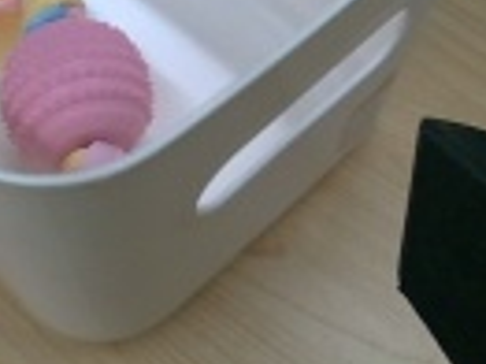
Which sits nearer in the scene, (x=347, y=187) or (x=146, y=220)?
(x=146, y=220)

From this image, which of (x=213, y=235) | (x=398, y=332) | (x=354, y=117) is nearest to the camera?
(x=213, y=235)

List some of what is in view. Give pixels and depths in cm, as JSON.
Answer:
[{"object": "pink ribbed ball toy", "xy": [75, 94], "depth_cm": 28.4}]

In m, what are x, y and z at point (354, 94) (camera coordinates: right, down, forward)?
(0.033, -0.027, 0.253)

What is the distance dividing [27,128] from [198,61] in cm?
8.6

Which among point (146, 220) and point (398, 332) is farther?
point (398, 332)

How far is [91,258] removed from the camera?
19.6 cm

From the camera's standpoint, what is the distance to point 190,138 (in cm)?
16.9

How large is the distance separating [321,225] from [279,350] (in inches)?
2.05

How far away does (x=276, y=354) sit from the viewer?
29.4 cm

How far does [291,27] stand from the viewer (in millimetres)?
345

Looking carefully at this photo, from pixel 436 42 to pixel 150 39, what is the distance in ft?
0.404

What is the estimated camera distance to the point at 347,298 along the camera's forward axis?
12.03 inches

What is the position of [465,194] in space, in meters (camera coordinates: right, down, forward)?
(0.024, 0.001, 0.094)

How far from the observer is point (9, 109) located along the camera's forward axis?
0.956ft

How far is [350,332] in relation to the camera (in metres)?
0.300

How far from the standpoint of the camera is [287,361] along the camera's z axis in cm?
29.4

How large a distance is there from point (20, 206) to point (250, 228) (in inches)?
4.86
